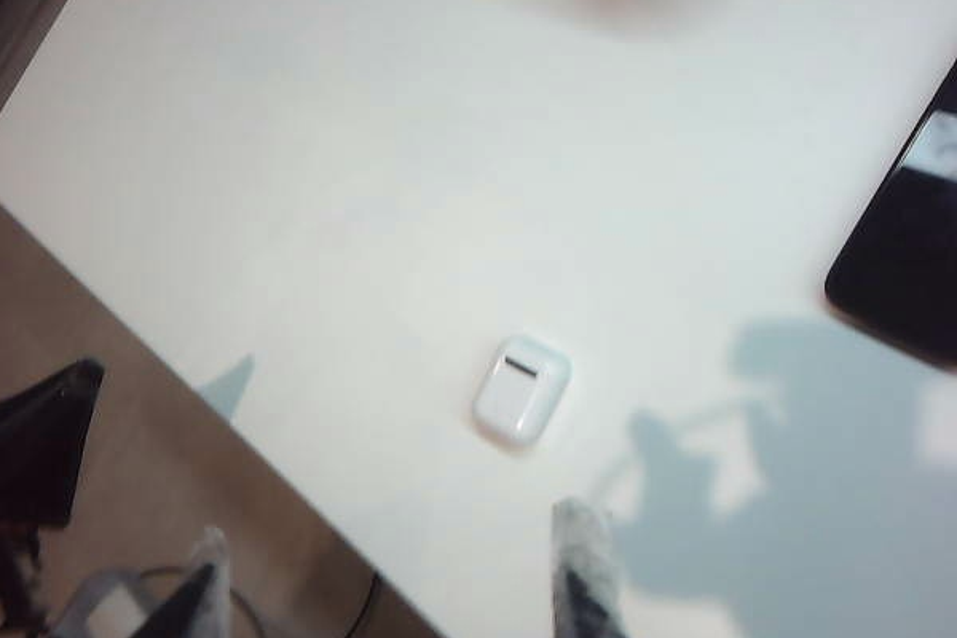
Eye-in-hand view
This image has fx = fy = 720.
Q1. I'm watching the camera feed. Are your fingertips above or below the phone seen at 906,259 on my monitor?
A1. In the image, the fingertips are below the phone seen at 906,259.

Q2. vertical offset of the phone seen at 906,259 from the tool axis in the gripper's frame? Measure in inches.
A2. The gripper's vertical error to the phone seen at 906,259, expressed in its own frame, is 3.3 in down.

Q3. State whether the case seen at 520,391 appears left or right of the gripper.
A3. For alignment with the case seen at 520,391, the direction of travel is right.

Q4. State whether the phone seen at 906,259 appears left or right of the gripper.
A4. For alignment with the phone seen at 906,259, the direction of travel is right.

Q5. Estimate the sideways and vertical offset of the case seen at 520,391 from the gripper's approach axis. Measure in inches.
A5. In the gripper frame, pointing the fingers straight at the case seen at 520,391 calls for a shift of 1.6 in right and 6.9 in down.

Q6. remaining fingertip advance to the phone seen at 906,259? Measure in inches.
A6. The forward distance from the fingertips along the approach axis to the phone seen at 906,259 is 9.6 in.

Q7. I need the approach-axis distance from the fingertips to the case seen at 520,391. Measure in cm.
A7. In the pointing direction, the distance still to close between the jaws and the case seen at 520,391 is 25.4 cm.

